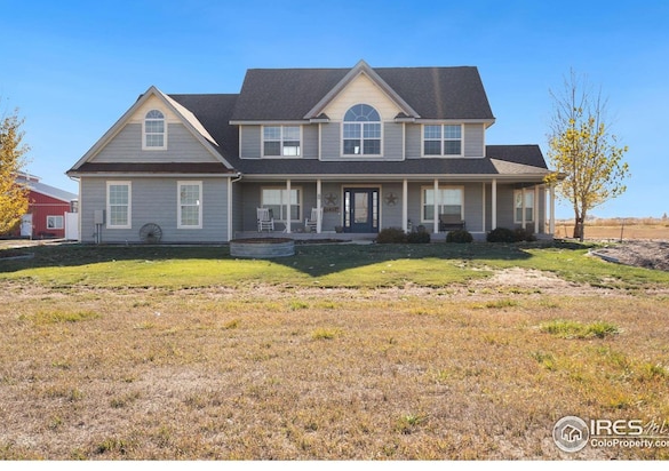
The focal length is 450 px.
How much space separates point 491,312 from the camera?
798 cm

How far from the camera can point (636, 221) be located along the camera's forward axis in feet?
189

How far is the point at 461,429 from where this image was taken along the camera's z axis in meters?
3.50

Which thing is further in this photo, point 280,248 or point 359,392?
point 280,248

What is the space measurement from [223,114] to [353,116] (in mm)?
8406

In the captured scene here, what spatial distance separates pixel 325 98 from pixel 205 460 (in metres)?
21.8

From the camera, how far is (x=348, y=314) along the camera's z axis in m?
7.75

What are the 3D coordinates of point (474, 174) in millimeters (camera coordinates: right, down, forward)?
(6656, -2928, 21624)

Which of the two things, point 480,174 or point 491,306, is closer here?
point 491,306

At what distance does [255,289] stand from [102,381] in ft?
21.3

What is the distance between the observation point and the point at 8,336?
20.4 feet

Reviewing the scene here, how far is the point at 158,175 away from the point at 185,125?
273 cm

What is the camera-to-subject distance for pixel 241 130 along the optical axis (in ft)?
78.7

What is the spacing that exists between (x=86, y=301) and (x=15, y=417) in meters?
6.31

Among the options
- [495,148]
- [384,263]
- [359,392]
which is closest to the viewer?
[359,392]

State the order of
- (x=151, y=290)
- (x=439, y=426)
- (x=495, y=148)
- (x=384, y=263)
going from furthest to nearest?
(x=495, y=148)
(x=384, y=263)
(x=151, y=290)
(x=439, y=426)

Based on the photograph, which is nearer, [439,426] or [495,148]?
[439,426]

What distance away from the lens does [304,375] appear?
183 inches

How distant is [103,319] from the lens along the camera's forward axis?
7.40 m

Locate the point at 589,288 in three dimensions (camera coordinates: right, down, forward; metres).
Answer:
(6.23, 1.29, 11.15)

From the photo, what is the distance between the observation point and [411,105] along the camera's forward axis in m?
24.1

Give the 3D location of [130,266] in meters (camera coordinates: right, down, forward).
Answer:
(-6.53, 1.01, 14.39)

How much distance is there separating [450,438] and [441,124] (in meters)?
22.1
